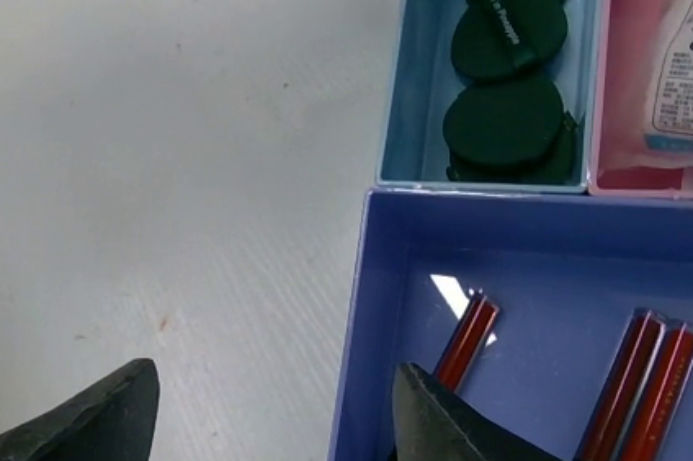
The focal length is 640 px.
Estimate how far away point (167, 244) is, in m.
0.350
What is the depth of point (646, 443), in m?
0.242
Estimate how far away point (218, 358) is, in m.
0.326
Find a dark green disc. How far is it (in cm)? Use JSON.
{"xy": [499, 126], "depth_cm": 28.2}
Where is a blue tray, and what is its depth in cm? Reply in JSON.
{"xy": [567, 265], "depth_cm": 27.5}
